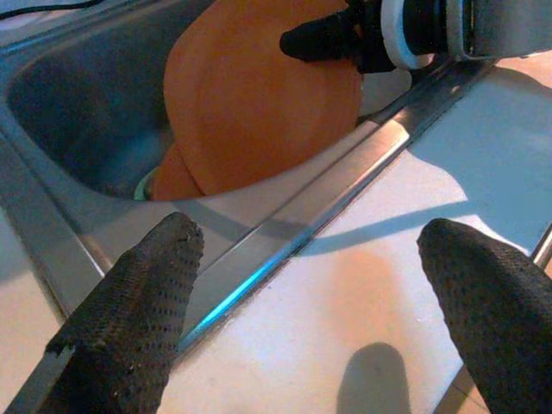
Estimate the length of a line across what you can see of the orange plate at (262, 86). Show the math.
Actual size ≈ 14.9 cm
Edge pixels: (166, 107), (353, 67)
Apparent size = √((353 - 166)² + (107 - 67)²) = 191 px
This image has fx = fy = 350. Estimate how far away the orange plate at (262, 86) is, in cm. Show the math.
Depth = focal length · actual size / apparent size = 350 · 14.9 / 191 = 27.3 cm
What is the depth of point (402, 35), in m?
0.21
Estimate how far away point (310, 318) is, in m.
0.13
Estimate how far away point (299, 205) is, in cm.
16.6
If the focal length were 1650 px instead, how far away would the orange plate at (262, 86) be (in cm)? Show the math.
Depth = focal length · actual size / apparent size = 1650 · 14.9 / 191 = 128.7 cm
